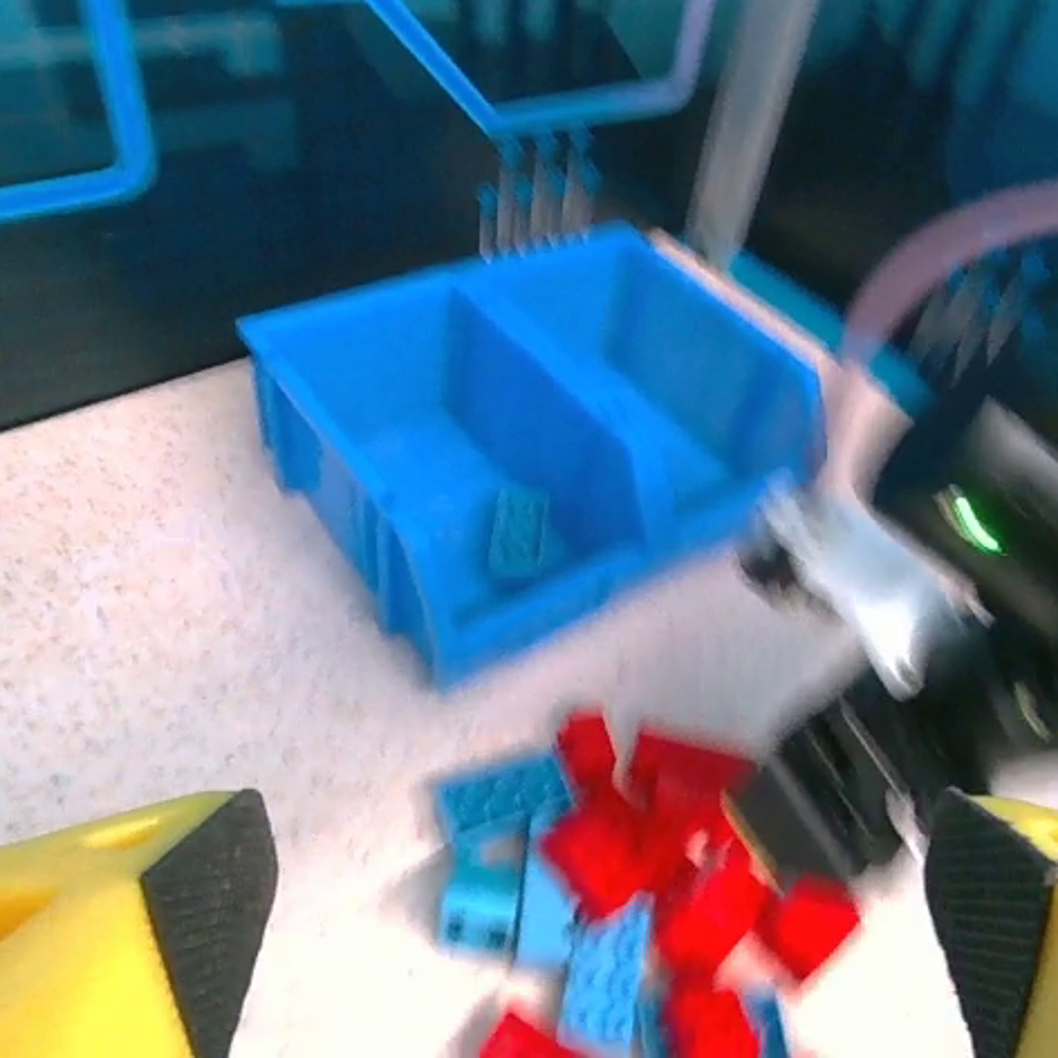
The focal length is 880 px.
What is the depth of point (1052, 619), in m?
0.231
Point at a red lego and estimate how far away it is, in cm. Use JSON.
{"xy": [803, 929], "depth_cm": 40.0}
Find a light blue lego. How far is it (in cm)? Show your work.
Position in the image: (610, 956)
Edge pixels: (567, 967), (645, 979)
Size in pixels = √((645 − 567)² + (979 − 967)²) = 79 px
True size ≈ 3.5 cm
Depth = focal length × true size ÷ size in pixels = 880 × 3.5 ÷ 79 = 39.0 cm
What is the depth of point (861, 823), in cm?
29.4
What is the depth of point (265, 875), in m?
0.092
